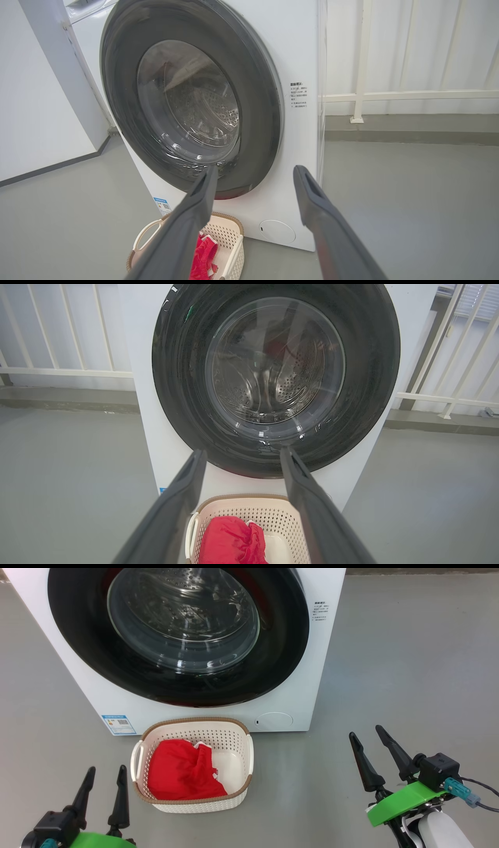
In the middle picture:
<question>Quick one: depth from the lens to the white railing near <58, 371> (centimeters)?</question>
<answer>104.3 cm</answer>
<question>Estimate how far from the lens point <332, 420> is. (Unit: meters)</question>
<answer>0.414 m</answer>
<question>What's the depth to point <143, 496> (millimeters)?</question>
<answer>627 mm</answer>
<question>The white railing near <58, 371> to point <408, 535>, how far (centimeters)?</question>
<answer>175.5 cm</answer>
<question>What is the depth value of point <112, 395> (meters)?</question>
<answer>1.137 m</answer>
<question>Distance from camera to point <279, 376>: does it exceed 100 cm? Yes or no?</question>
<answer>no</answer>
